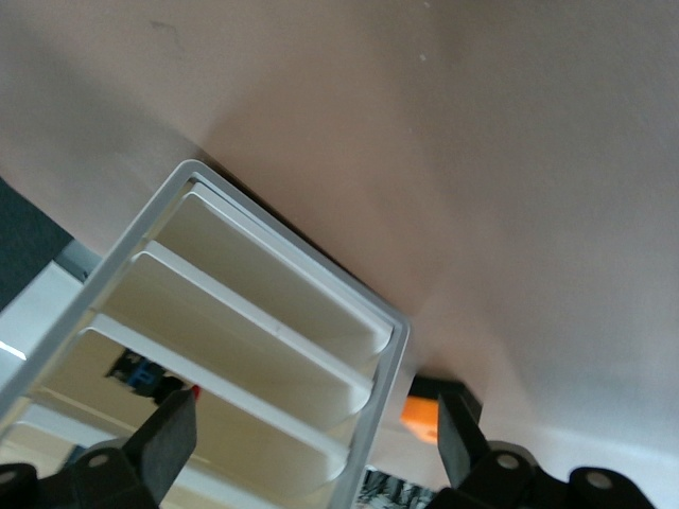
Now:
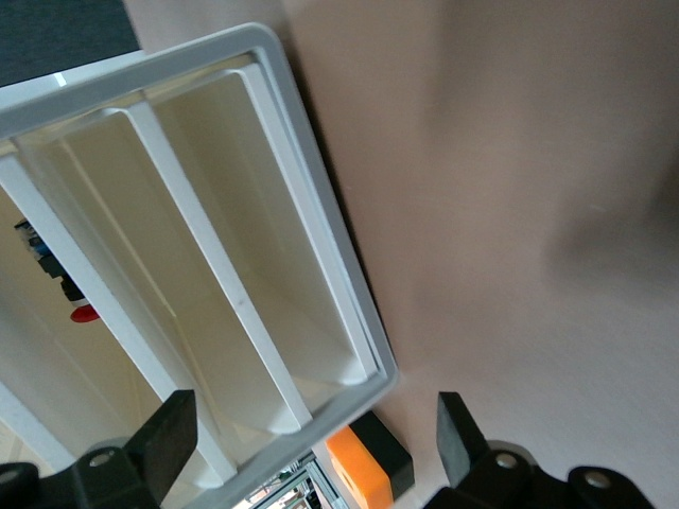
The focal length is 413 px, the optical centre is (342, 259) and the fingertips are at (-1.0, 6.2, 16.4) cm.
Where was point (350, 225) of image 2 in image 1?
[312, 242]
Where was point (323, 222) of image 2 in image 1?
[293, 249]
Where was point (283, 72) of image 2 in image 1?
[216, 177]
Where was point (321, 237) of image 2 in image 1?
[299, 259]
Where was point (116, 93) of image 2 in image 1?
[131, 247]
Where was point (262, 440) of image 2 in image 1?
[352, 422]
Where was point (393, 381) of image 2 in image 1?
[408, 326]
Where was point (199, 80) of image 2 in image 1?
[172, 210]
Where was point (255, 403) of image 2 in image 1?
[331, 405]
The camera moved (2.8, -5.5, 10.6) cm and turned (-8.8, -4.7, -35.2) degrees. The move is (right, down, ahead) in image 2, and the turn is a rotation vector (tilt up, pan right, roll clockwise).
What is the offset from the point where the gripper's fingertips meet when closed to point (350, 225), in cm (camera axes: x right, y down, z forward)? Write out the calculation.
In image 1: (312, 242)
Lens distortion: small
With the camera's turn undone = (312, 242) rotated by (8.8, 4.7, 35.2) degrees = (378, 177)
Disparity in y = 177 - 225 = -48 px
Pixels from centre = 177 - 259 = -82 px
Depth = (focal length × move down - pixels from centre × move ahead) / disparity = (413 × (-5.5) - (-82) × 10.6) / (-48) = (-2271.5 - (-869.2)) / (-48) = -1402.3 / (-48) = 29.2 cm
Right of the camera = (x - centre x) × depth / focal length = (350 - 342) × 29.2 / 413 = 0.6 cm
Down from the camera = (y - centre y) × depth / focal length = (225 - 259) × 29.2 / 413 = -2.4 cm
From the fingertips = (right, down, depth) - fingertips = (0.6, -2.4, 29.2) - (-1.0, 6.2, 16.4) = (1.6, -8.6, 12.8) cm
Between the fingers? no
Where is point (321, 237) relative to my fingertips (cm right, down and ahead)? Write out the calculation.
In image 1: (299, 259)
Lens distortion: small
With the camera's turn undone = (299, 259) rotated by (8.8, 4.7, 35.2) degrees = (358, 184)
Disparity in y = 184 - 237 = -53 px
Pixels from centre = 184 - 259 = -75 px
Depth = (focal length × move down - pixels from centre × move ahead) / disparity = (413 × (-5.5) - (-75) × 10.6) / (-53) = (-2271.5 - (-795)) / (-53) = -1476.5 / (-53) = 27.9 cm
Right of the camera = (x - centre x) × depth / focal length = (321 - 342) × 27.9 / 413 = -1.4 cm
Down from the camera = (y - centre y) × depth / focal length = (237 - 259) × 27.9 / 413 = -1.5 cm
From the fingertips = (right, down, depth) - fingertips = (-1.4, -1.5, 27.9) - (-1.0, 6.2, 16.4) = (-0.4, -7.7, 11.5) cm
Between the fingers? no
